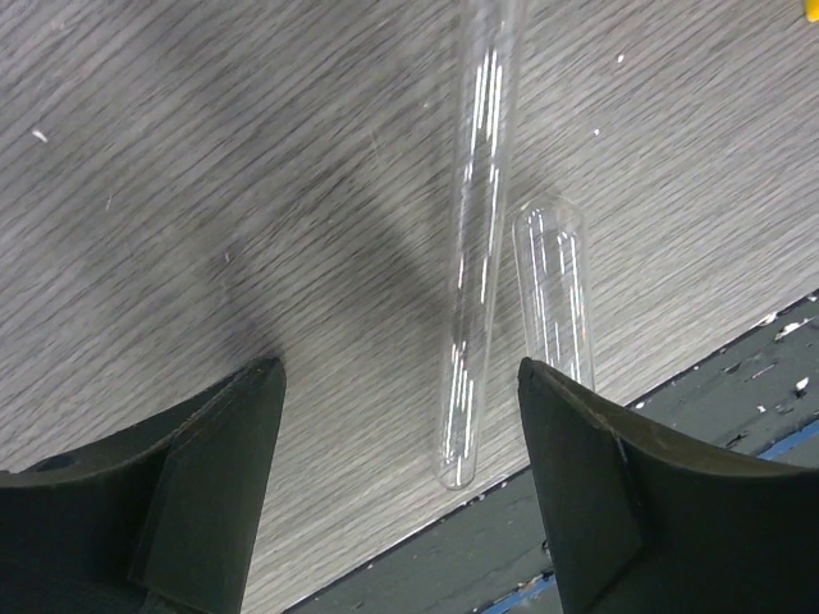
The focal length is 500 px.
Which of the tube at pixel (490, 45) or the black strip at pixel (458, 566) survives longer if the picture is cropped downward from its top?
the black strip

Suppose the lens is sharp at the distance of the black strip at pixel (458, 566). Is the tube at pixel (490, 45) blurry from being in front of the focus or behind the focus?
in front of the focus

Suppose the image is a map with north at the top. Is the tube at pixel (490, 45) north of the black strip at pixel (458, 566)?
yes

